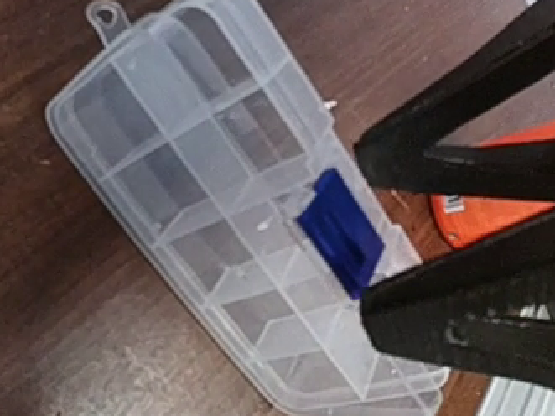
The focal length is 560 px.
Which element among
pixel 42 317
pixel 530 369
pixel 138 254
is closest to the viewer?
pixel 530 369

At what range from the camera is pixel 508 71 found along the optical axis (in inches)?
4.59

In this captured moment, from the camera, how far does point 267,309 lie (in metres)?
0.159

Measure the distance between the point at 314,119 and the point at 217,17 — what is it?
34 mm

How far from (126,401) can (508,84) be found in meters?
0.131

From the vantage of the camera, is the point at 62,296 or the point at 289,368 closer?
the point at 62,296

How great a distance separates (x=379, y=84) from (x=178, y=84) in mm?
164

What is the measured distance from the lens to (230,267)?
0.154 metres

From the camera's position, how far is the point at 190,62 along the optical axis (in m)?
0.124

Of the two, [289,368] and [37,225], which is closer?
[37,225]

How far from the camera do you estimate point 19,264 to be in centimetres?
13.8

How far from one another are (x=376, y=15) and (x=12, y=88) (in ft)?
0.654

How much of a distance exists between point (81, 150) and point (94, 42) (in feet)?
0.133

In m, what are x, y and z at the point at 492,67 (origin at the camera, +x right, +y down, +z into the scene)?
(0.048, -0.031, 0.117)

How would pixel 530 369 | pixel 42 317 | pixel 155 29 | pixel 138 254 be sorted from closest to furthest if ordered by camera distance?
pixel 530 369 → pixel 155 29 → pixel 42 317 → pixel 138 254

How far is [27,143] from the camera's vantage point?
0.480 ft

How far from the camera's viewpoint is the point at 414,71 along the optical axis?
298 millimetres

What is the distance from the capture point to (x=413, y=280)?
0.092 meters

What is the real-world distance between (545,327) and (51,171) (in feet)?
0.426

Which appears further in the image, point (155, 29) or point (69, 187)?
point (69, 187)

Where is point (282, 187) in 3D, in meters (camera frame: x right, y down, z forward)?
(0.001, -0.005, 0.135)

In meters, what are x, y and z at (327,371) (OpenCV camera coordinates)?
(0.015, 0.049, 0.165)

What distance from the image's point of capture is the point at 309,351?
0.163m
